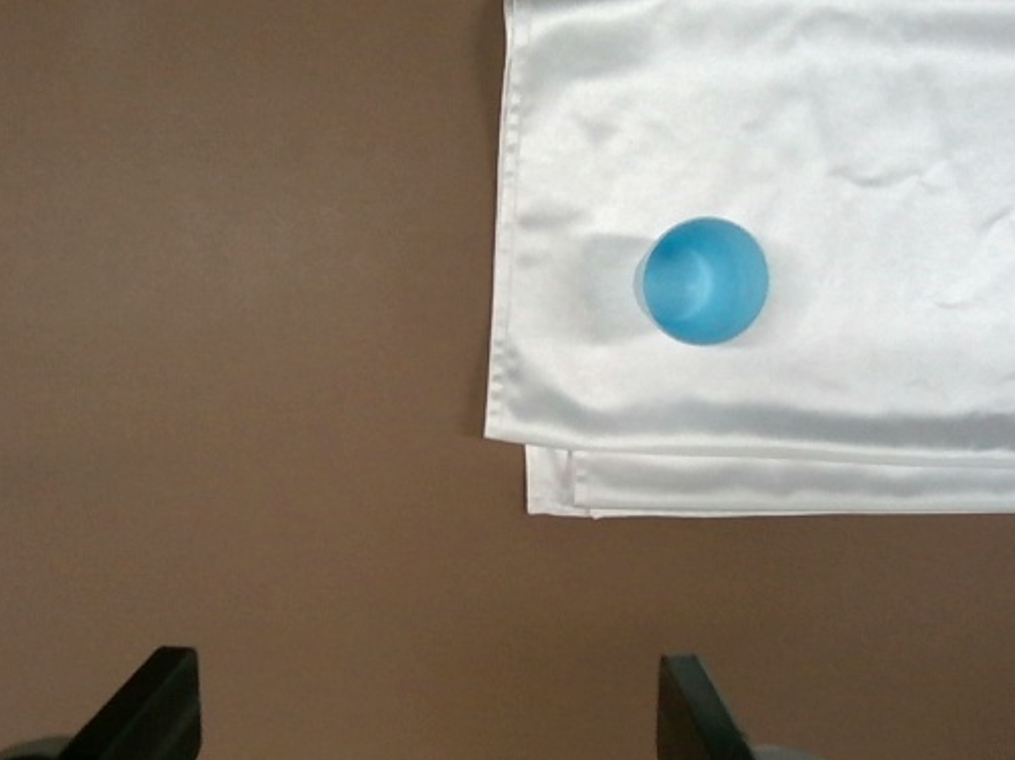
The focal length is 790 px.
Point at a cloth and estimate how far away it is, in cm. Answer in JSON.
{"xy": [836, 205], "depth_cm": 53.3}
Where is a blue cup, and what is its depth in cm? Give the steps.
Location: (702, 281)
Edges: (659, 327), (751, 236)
Span in the image = √((751 - 659)² + (327 - 236)²) = 129 px
True span ≈ 7.5 cm
Distance = focal length × true span / span in the image = 790 × 7.5 / 129 = 45.9 cm
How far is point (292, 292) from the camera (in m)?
0.55
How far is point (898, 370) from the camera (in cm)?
54.3
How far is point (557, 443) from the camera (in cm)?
54.6
